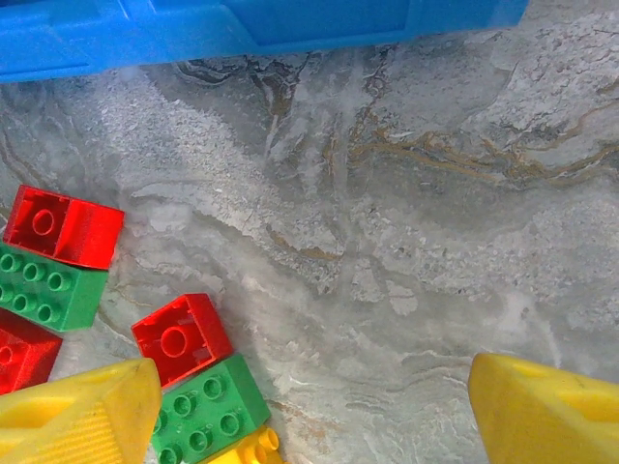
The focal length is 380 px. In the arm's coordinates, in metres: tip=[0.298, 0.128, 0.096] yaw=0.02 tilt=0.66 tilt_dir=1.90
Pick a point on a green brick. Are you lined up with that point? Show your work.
Green brick: at (56, 295)
Where the gripper would land if it went straight down: (355, 341)
Offset right in the image ≈ -0.145 m
Offset up in the image ≈ 0.024 m
Image right, in the arm's axes = (cos(yaw), sin(yaw)) = (cos(0.02), sin(0.02)) = (1.000, 0.020)
Image up, in the arm's axes = (-sin(yaw), cos(yaw)) = (-0.020, 1.000)
Move = offset right × image right + offset up × image up = -0.145 × (1.000, 0.020) + 0.024 × (-0.020, 1.000) = (-0.145, 0.021) m
New position = tip + move = (0.298, 0.128) + (-0.145, 0.021) = (0.153, 0.149) m
Length of the move = √((-0.145)² + 0.021²) = 0.147 m
Lined up (within 0.02 m)? 0.147 ≥ 0.02, so no
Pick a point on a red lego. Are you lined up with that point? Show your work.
Red lego: at (72, 231)
Where the gripper would land if it went straight down: (355, 341)
Offset right in the image ≈ -0.136 m
Offset up in the image ≈ 0.055 m
Image right, in the arm's axes = (cos(yaw), sin(yaw)) = (cos(0.02), sin(0.02)) = (1.000, 0.020)
Image up, in the arm's axes = (-sin(yaw), cos(yaw)) = (-0.020, 1.000)
Move = offset right × image right + offset up × image up = -0.136 × (1.000, 0.020) + 0.055 × (-0.020, 1.000) = (-0.137, 0.052) m
New position = tip + move = (0.298, 0.128) + (-0.137, 0.052) = (0.161, 0.180) m
Length of the move = √((-0.137)² + 0.052²) = 0.147 m
Lined up (within 0.02 m)? 0.147 ≥ 0.02, so no
